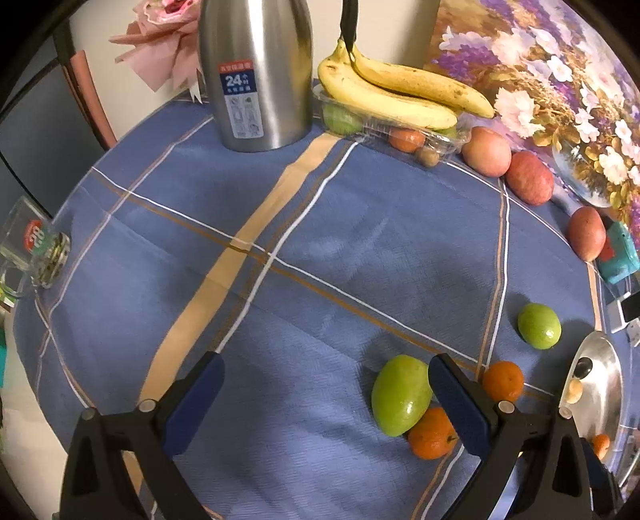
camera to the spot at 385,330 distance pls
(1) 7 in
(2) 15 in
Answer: 1
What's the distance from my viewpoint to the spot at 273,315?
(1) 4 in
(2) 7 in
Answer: 2
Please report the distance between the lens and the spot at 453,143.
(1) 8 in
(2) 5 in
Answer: 1
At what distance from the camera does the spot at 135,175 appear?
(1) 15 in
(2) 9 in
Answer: 2
